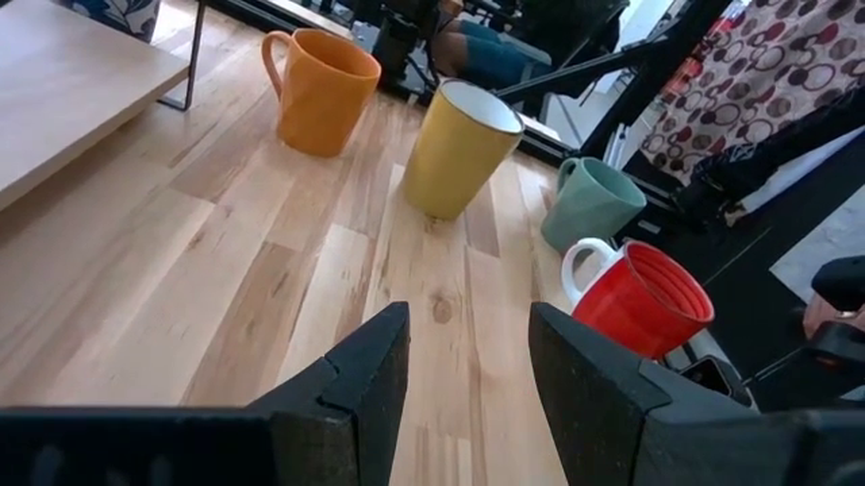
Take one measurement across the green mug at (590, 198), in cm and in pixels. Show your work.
Real size ≈ 12.3 cm
Opposite edges: (547, 241), (618, 171)
Size in pixels = sqrt((618 - 547)^2 + (241 - 171)^2) = 100 px
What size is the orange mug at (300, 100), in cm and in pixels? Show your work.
Real size ≈ 11.7 cm
Opposite edges: (282, 138), (333, 36)
Size in pixels = sqrt((333 - 282)^2 + (138 - 36)^2) = 114 px
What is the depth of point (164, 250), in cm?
29.2
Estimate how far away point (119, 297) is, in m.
0.256
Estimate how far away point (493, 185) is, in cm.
59.4
